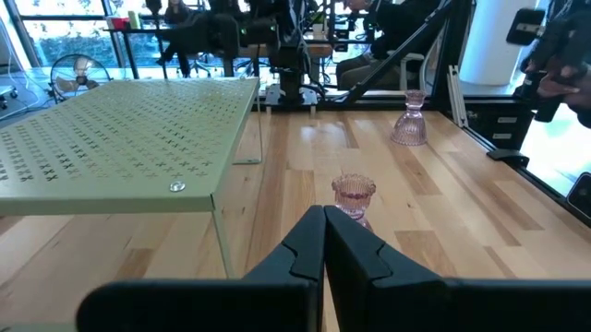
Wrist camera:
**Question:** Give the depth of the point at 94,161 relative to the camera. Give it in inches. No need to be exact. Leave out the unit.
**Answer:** 9

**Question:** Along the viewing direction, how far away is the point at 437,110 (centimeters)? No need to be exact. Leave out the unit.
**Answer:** 78

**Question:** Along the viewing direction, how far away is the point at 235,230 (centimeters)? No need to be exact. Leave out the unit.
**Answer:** 37

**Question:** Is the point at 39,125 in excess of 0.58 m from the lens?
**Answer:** No.

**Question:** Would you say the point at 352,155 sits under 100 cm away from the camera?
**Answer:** Yes.

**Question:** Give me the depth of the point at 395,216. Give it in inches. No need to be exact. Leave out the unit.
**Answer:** 15

